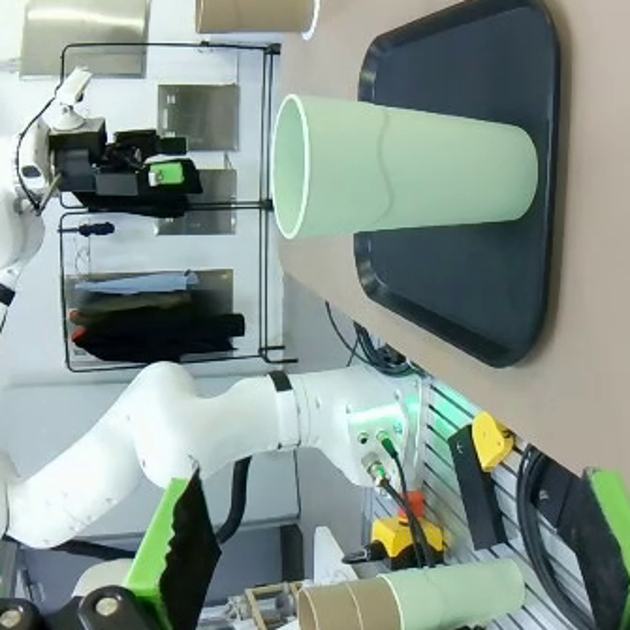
<question>Drawing a vertical line through the mint cup located at 358,168, how many of the tan cup located at 232,4 and the mint cup located at 358,168 lie strictly to its left in the picture: none or one?</question>
<answer>one</answer>
<question>For an observer opposite the camera and looking at it, does the tan cup located at 232,4 appear to the right of the mint cup located at 358,168?</question>
<answer>yes</answer>
<question>Would the tan cup located at 232,4 need a longer hook than the mint cup located at 358,168 to pull it in to the camera?</question>
<answer>yes</answer>
<question>Someone ordered these by distance from the lens, farthest first: the tan cup located at 232,4, then the mint cup located at 358,168. Is that correct or wrong?</question>
<answer>correct</answer>
<question>After turning this image 90 degrees to the left, is the black tray located at 482,57 in the bottom or top half?</question>
<answer>top</answer>
